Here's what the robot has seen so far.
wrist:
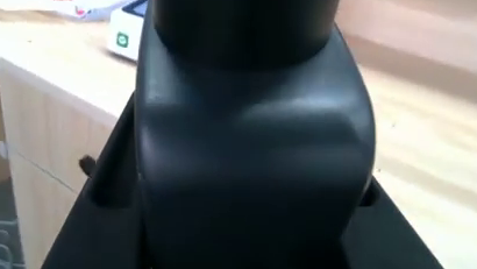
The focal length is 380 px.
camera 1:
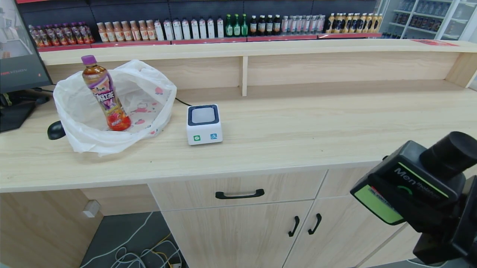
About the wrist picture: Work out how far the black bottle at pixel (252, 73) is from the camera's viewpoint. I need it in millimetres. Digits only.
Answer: 65
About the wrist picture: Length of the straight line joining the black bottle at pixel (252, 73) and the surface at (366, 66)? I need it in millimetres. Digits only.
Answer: 573
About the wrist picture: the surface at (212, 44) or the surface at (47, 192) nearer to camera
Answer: surface at (212, 44)
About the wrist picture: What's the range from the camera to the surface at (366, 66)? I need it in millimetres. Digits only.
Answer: 597
